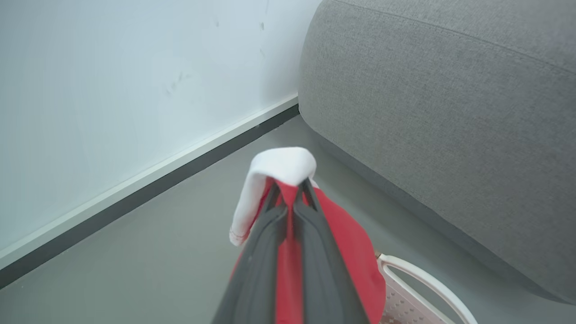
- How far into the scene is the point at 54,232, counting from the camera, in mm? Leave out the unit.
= 364
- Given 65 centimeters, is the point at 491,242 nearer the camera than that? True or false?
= true
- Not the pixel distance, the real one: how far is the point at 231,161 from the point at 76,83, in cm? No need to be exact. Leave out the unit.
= 30
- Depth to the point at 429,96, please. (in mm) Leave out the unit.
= 256
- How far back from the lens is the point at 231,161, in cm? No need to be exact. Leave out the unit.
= 52
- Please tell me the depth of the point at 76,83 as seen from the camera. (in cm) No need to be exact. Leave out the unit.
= 28
